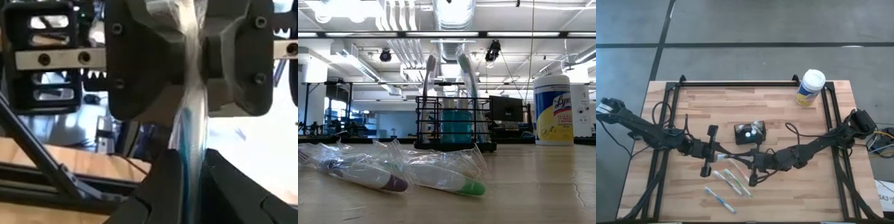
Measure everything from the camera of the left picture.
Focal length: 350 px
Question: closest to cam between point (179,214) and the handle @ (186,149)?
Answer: point (179,214)

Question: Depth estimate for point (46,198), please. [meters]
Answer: 0.512

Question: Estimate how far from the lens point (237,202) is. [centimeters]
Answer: 7.1

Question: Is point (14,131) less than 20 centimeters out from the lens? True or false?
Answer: false

